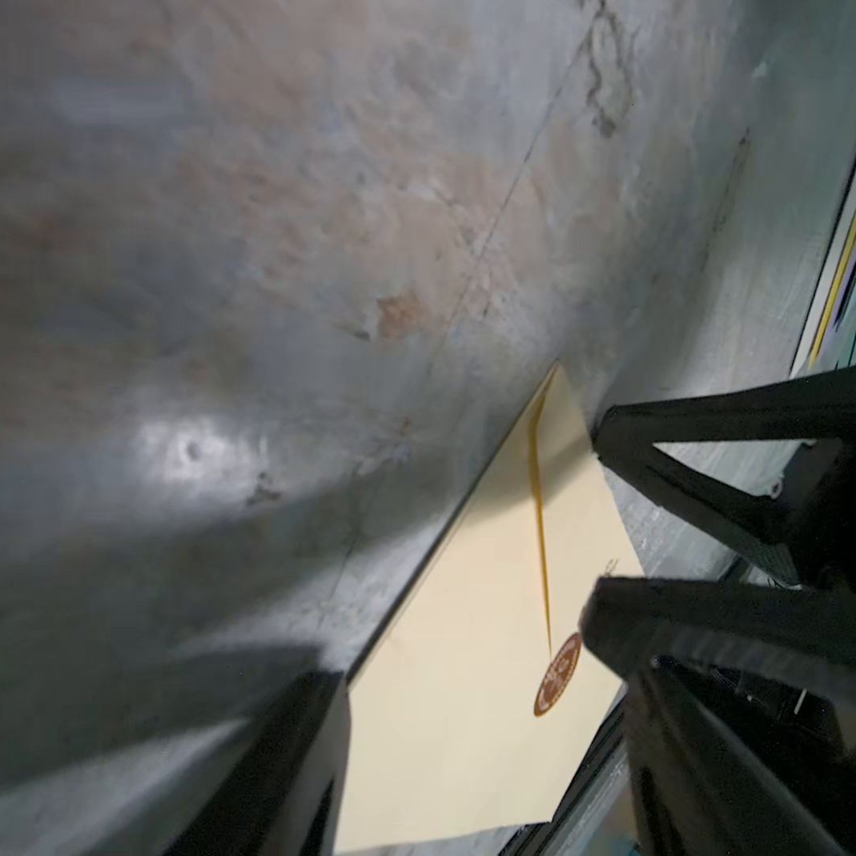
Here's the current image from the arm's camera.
the envelope relative to gripper ... 0.1 centimetres to the left; 5.3 centimetres down; 3.7 centimetres forward
